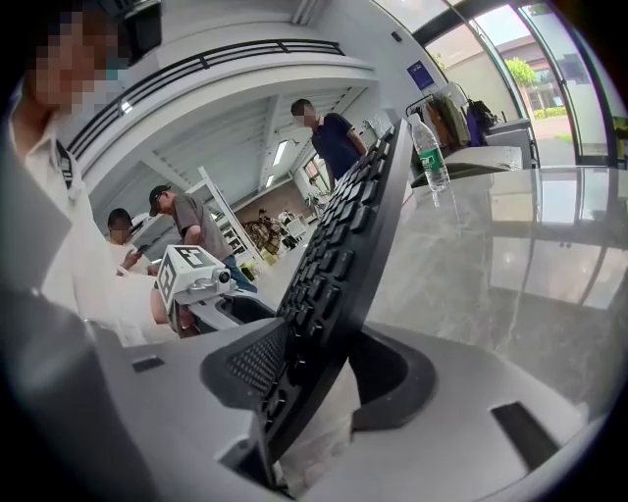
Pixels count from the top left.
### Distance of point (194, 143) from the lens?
From where the picture was taken, point (194, 143) is about 1.70 m away.

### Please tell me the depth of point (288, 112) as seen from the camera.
Point (288, 112) lies at roughly 2.37 m from the camera.

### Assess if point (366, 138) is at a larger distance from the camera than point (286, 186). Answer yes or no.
No

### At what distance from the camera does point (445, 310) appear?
From the lens, point (445, 310) is about 0.11 m away.

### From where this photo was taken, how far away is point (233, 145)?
From the look of it, point (233, 145) is 2.44 m from the camera.

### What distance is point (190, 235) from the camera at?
In camera coordinates, point (190, 235) has a depth of 0.78 m.

